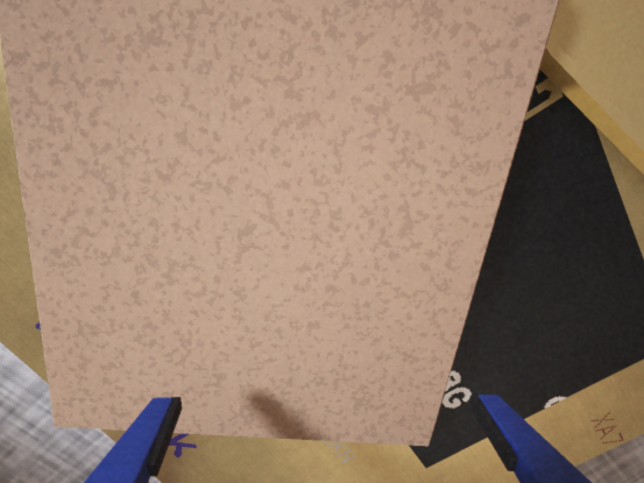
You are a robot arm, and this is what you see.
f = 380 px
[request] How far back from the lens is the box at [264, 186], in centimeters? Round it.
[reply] Close to 11cm.
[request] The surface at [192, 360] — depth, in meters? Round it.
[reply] I'd estimate 0.13m.
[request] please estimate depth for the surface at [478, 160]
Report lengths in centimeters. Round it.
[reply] Approximately 12cm.
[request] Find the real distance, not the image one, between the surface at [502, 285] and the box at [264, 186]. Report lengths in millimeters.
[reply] Around 112mm.
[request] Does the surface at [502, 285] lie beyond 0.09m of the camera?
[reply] Yes
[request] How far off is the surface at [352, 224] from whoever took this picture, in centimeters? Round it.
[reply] Roughly 12cm.
